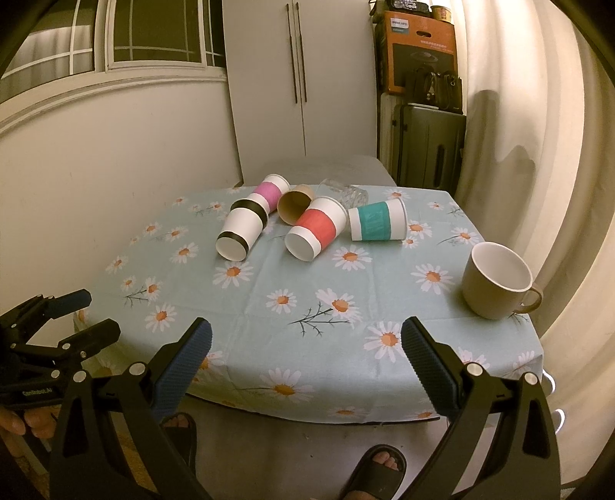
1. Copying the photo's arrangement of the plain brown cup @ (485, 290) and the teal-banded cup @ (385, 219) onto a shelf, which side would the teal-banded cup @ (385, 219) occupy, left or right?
left
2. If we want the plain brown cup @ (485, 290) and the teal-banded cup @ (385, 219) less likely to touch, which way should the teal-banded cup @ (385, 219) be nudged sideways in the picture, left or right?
left
